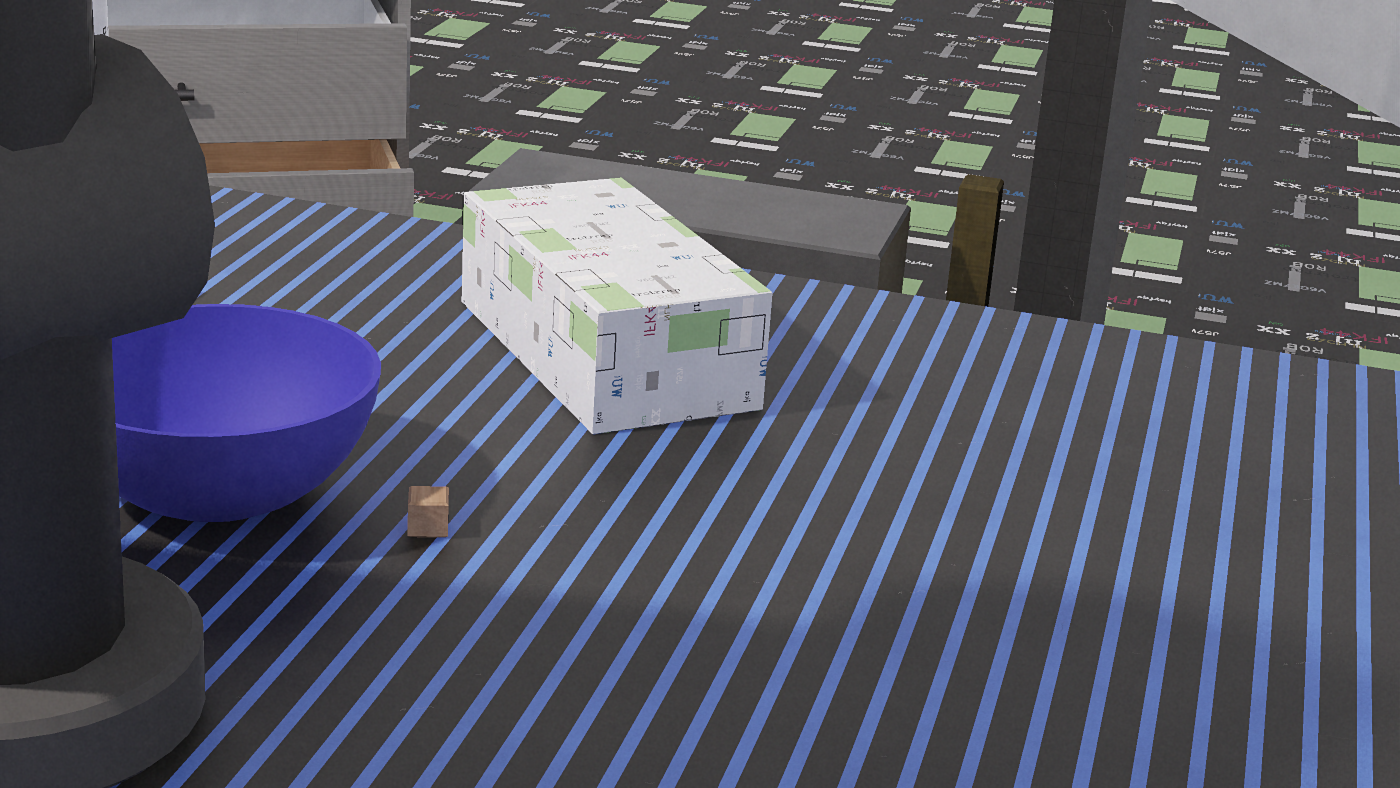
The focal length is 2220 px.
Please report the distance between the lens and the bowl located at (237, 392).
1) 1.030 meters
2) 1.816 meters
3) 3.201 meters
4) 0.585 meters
1
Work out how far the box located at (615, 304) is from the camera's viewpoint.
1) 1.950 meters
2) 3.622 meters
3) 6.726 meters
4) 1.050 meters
4
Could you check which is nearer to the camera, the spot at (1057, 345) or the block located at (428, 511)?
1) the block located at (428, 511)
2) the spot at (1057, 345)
1
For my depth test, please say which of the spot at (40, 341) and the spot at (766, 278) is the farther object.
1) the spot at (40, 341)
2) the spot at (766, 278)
2
